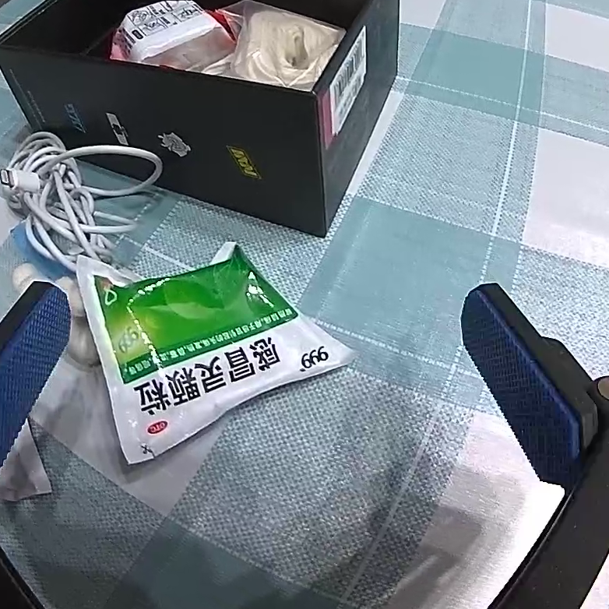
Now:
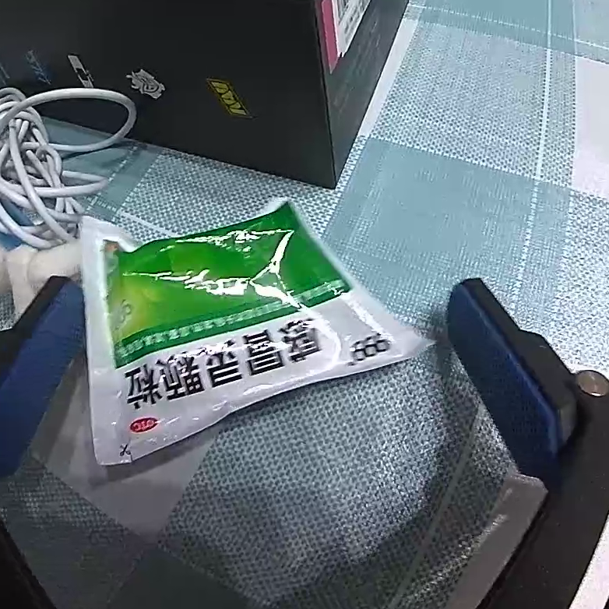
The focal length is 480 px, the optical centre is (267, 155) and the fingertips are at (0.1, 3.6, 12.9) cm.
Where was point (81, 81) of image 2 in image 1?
[116, 136]
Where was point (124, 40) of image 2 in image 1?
[159, 109]
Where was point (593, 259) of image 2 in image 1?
[534, 302]
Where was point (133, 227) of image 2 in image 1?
[157, 260]
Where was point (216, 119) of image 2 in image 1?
[229, 177]
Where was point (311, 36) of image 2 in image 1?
[312, 124]
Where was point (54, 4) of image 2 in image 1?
[97, 72]
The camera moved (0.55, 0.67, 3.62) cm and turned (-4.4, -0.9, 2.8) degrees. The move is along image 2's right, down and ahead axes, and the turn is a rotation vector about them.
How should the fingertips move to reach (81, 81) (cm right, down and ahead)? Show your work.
In image 1: (116, 136)
Lens distortion: too large to triangulate
Depth by eye ≈ 17.5 cm
Right of the camera ≈ -7.2 cm
Down from the camera ≈ -2.9 cm
Offset = (right, down, depth) − fingertips = (-7.2, -2.9, 17.5) − (0.1, 3.6, 12.9) = (-7.3, -6.5, 4.6) cm
Would the fingertips close on that exact spot? no
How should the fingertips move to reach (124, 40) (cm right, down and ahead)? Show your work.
In image 1: (159, 109)
Lens distortion: too large to triangulate
Depth by eye ≈ 14.4 cm
Right of the camera ≈ -4.5 cm
Down from the camera ≈ -3.6 cm
Offset = (right, down, depth) − fingertips = (-4.5, -3.6, 14.4) − (0.1, 3.6, 12.9) = (-4.6, -7.2, 1.5) cm
Would the fingertips close on that exact spot? no
